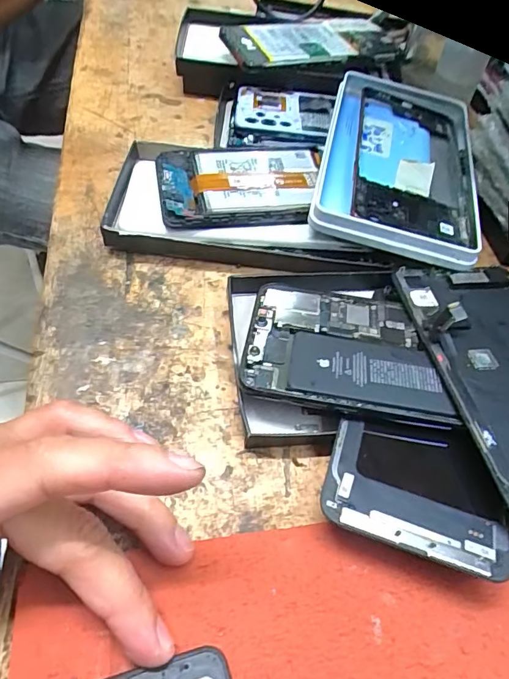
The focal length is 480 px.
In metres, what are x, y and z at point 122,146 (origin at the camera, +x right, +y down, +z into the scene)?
(-0.094, -0.138, 0.340)

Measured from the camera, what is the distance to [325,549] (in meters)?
0.19

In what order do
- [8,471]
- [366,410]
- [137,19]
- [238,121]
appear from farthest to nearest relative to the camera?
[137,19], [238,121], [366,410], [8,471]

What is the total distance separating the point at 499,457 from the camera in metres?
0.19

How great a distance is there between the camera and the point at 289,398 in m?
0.22

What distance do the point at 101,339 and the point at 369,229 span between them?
0.512 feet

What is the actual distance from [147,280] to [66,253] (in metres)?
0.05

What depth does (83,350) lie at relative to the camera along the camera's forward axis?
24.4 centimetres

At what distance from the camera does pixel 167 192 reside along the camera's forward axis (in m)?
0.29

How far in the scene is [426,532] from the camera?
182 millimetres

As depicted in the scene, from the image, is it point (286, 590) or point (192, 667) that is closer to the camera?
point (192, 667)

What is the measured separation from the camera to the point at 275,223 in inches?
11.34

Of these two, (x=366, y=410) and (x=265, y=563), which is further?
(x=366, y=410)

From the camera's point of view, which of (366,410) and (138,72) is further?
(138,72)

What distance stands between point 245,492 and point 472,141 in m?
0.28

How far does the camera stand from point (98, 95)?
379mm

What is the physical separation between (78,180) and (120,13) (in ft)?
0.79

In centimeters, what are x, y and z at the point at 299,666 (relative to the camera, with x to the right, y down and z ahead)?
(1.6, 11.7, 17.1)

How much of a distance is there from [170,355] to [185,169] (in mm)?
129

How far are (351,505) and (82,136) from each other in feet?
1.03

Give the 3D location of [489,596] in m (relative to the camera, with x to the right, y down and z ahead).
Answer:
(0.094, 0.102, 0.189)

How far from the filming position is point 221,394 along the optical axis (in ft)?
0.78

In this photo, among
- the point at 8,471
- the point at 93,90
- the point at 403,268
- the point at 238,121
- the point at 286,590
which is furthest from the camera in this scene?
the point at 93,90
